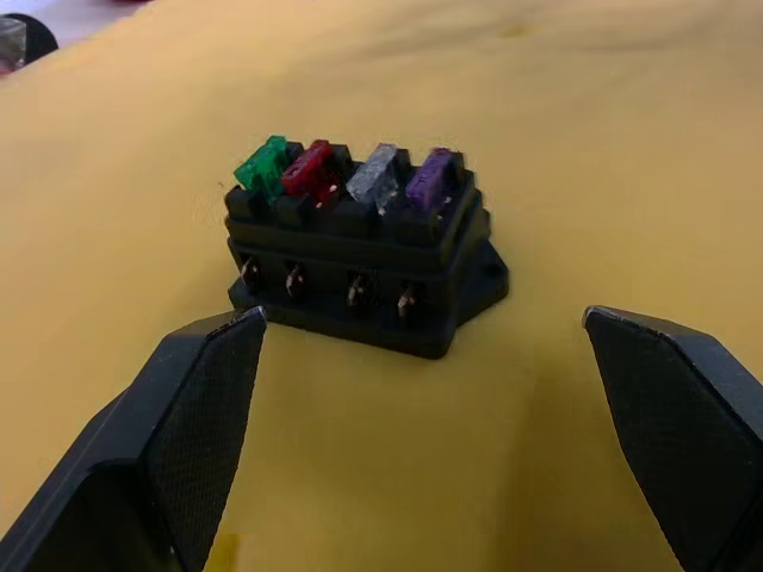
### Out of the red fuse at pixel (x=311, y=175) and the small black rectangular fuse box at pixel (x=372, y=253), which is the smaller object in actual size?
red fuse

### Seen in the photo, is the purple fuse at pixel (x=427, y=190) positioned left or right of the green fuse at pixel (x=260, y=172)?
right

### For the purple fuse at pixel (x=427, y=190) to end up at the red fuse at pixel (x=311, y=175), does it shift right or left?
left

